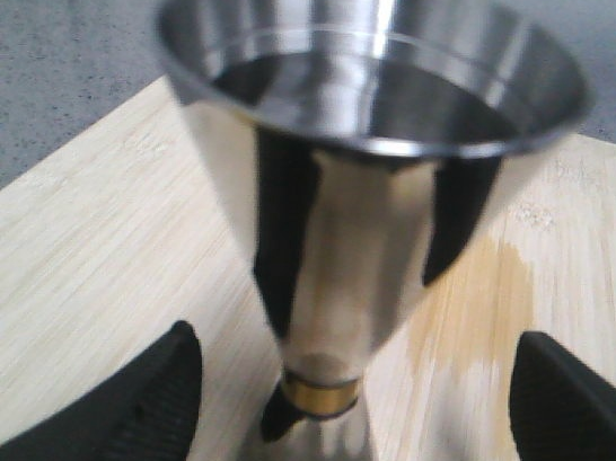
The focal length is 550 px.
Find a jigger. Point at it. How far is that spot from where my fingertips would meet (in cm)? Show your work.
Where the fingertips would meet: pixel (359, 366), depth ≈ 11.6 cm
Jigger: pixel (372, 106), depth ≈ 8.8 cm
Forward = object depth - fingertip depth = 8.8 - 11.6 = -2.8 cm
Right of the fingertips ≈ 0.2 cm
Down from the fingertips ≈ -4.9 cm
Total distance = √(forward² + right² + down²) = √((-2.8)² + 0.2² + (-4.9)²) = 5.6 cm
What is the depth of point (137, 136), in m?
0.24
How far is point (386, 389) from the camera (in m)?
0.16
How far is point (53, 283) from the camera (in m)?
0.17
